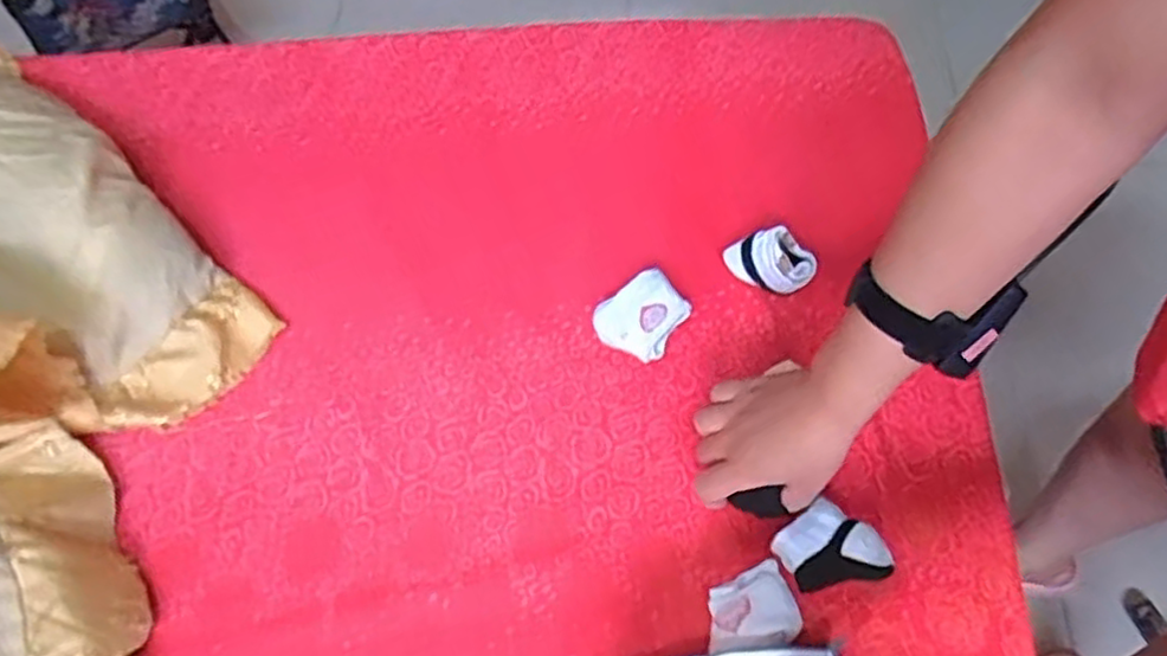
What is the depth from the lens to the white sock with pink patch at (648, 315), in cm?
69.1
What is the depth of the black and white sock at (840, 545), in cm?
57.9
